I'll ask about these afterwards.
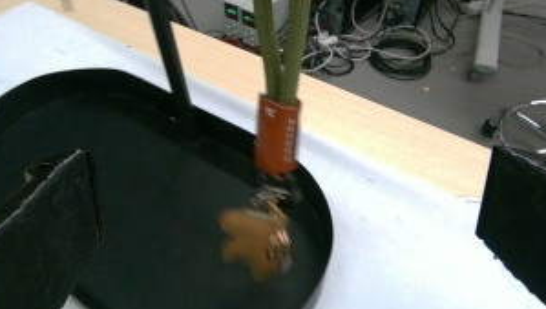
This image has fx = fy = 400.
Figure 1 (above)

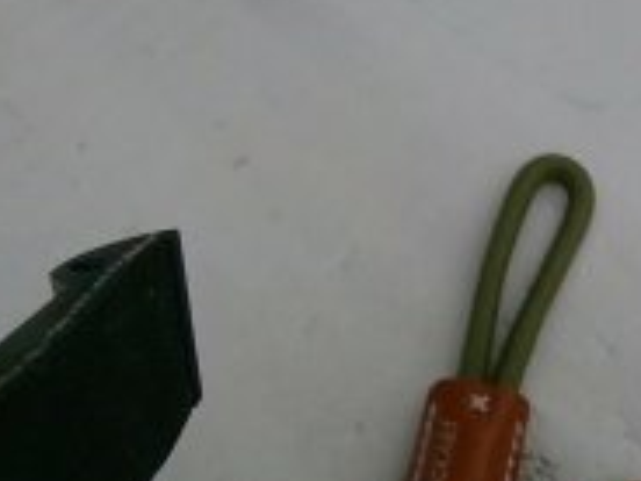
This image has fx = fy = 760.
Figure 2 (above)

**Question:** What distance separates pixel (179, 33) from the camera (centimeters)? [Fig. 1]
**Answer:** about 43.8cm

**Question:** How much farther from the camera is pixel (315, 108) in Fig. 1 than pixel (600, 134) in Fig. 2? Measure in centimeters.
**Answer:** 16.8cm

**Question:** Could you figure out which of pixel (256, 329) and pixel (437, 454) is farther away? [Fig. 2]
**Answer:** pixel (256, 329)

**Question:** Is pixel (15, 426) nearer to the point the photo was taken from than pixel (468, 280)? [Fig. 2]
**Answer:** yes

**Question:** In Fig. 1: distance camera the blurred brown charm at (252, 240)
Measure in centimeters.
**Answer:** about 20.9cm

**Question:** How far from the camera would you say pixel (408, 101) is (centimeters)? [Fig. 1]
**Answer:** about 140.5cm

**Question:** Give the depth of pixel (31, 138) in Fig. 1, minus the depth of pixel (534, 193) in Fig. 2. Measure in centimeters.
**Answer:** 12.0cm

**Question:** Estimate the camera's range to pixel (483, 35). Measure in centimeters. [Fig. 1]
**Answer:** about 154.4cm

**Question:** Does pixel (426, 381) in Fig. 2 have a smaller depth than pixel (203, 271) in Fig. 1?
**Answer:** yes

